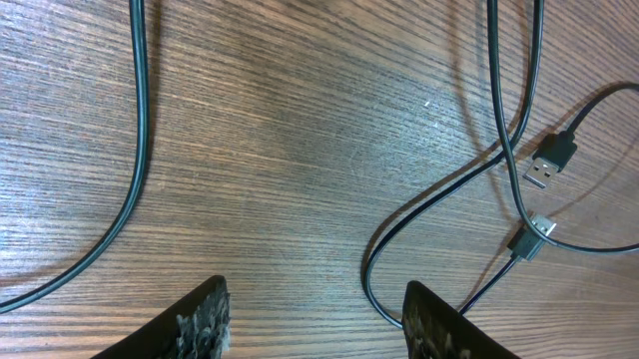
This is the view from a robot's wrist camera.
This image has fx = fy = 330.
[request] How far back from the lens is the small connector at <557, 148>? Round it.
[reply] 17 centimeters
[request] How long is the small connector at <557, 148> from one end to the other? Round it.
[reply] 3 centimeters
